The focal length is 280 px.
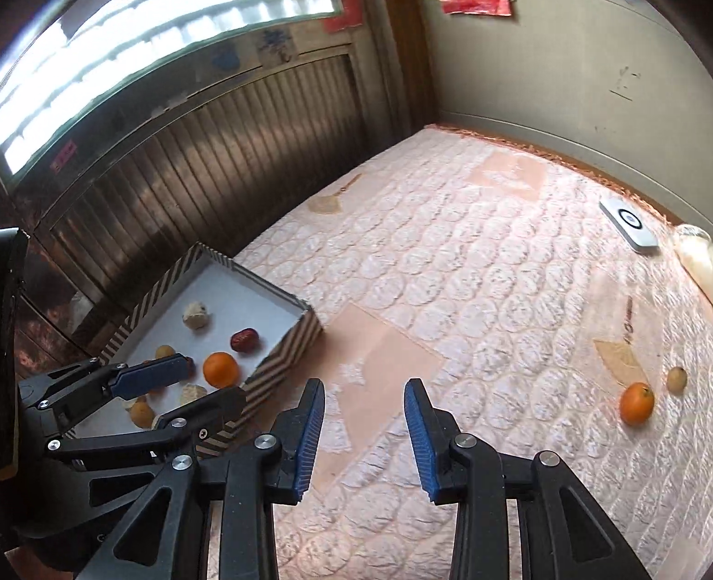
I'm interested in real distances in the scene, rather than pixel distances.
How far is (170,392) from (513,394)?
31.1cm

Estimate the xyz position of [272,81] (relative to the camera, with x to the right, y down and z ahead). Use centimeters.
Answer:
(-14.1, -35.8, 37.0)

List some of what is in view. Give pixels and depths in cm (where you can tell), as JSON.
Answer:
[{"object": "striped shallow box", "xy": [293, 344], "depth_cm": 21.0}, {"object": "longan", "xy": [676, 379]}]

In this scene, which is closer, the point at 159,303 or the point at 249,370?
the point at 249,370

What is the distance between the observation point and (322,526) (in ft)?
0.45

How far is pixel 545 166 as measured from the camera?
0.35 metres

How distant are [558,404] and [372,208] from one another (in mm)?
293

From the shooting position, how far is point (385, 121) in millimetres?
590

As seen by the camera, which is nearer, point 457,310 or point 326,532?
point 326,532

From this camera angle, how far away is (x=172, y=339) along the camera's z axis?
275 mm

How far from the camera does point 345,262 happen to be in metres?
0.29

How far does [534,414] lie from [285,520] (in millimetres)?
191

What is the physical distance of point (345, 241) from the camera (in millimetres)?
307

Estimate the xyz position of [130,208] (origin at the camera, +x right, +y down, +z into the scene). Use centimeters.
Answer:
(-31.6, -12.4, 29.3)

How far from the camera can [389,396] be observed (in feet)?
0.63

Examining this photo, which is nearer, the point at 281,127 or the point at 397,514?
the point at 397,514

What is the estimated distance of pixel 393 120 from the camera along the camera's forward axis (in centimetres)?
60.9

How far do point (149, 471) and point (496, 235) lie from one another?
325mm
